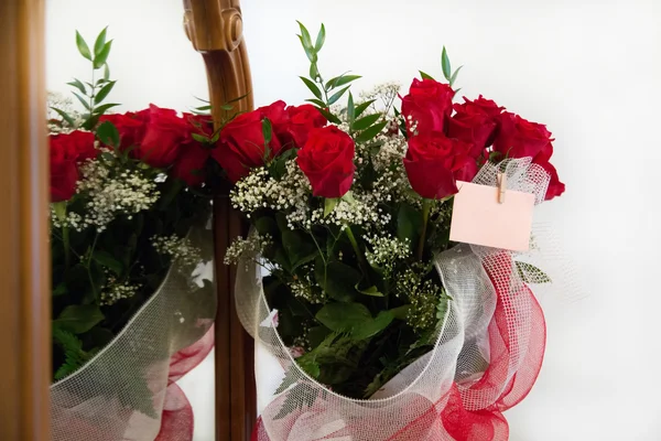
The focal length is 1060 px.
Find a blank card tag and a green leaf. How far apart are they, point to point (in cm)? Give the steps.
Blank card tag: at (491, 217), depth ≈ 114.3 cm
Green leaf: at (343, 315), depth ≈ 113.6 cm
Difference across the image ≈ 19.1 cm
Depth difference = 114.3 - 113.6 = 0.7 cm
Distance = √(difference across the image² + depth difference²) = √(19.1² + 0.7²) = 19.1 cm
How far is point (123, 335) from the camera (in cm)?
114.8
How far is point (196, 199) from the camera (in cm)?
124.6
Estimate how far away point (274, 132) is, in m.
1.178
